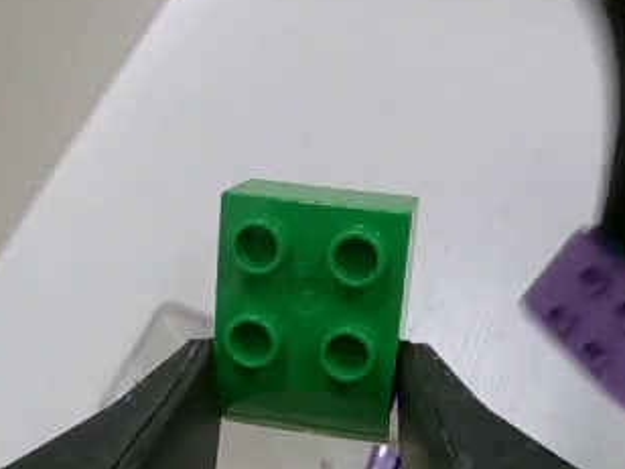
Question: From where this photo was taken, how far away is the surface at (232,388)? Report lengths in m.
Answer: 0.135m

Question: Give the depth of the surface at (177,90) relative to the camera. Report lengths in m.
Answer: 0.618m

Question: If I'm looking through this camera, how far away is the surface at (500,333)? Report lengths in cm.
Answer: 48.1cm

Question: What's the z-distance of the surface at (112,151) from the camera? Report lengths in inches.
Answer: 23.5in

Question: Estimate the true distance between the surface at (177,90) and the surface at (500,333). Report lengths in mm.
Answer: 309mm

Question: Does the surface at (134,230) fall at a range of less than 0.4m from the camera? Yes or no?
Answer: No

